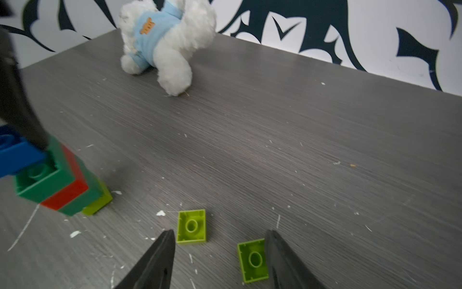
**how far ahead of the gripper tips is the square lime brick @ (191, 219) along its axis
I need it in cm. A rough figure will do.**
Around 7 centimeters to go.

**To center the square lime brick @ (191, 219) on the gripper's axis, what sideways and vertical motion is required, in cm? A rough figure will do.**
Go 4 centimeters left and 7 centimeters down.

